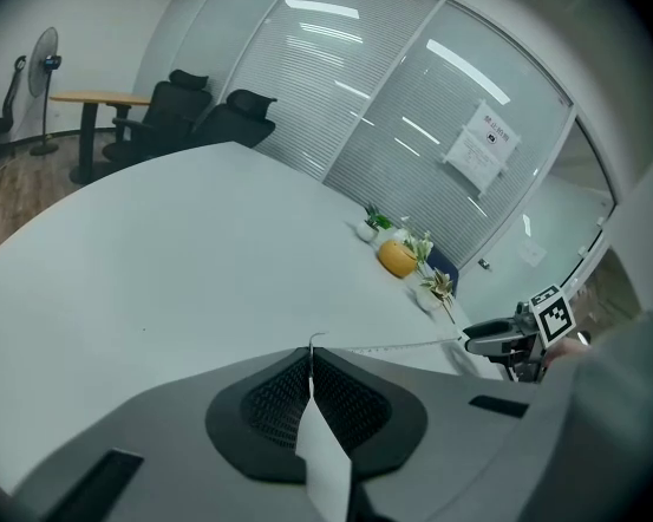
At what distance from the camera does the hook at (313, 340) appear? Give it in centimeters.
16.9 cm
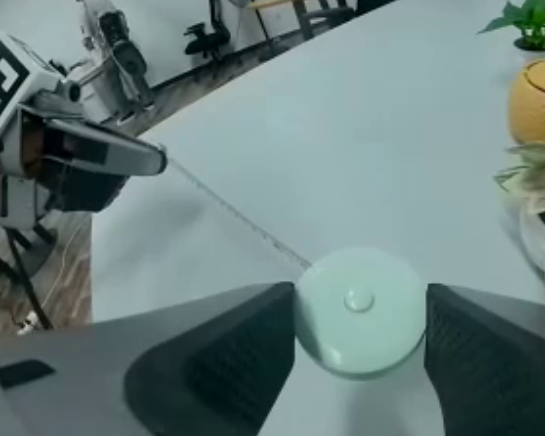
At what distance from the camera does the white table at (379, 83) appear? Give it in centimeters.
35.8 cm
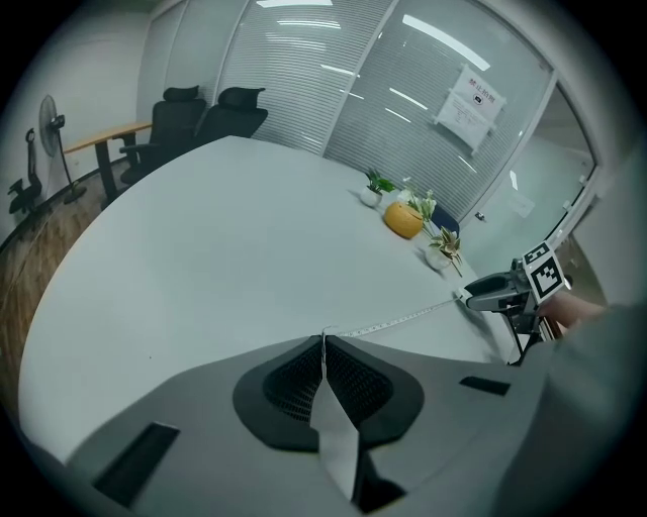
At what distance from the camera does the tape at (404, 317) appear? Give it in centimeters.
18.1 cm
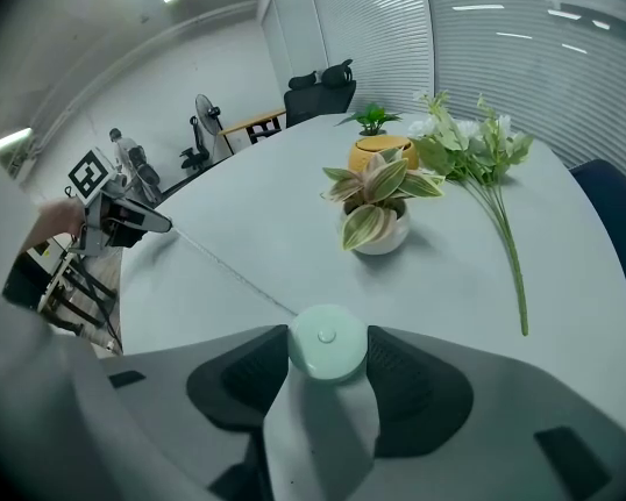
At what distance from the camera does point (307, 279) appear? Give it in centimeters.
16.5 cm
